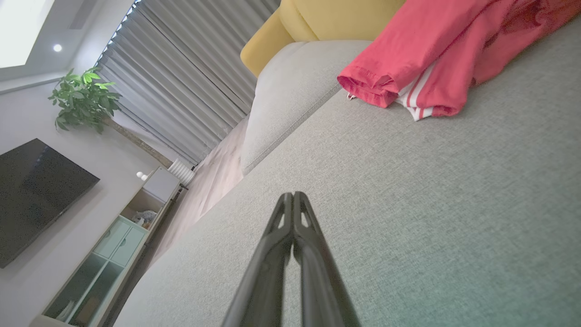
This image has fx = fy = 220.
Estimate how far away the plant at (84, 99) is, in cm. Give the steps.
Physical size ~ 72.5 cm
Edges: (63, 129), (98, 82)
Apparent size = sqrt((98 - 63)**2 + (129 - 82)**2) = 59 px
Distance from the camera = focal length * physical size / apparent size = 220 * 72.5 / 59 = 270.3 cm
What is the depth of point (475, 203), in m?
0.137
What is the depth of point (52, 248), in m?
1.842
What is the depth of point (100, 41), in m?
3.011
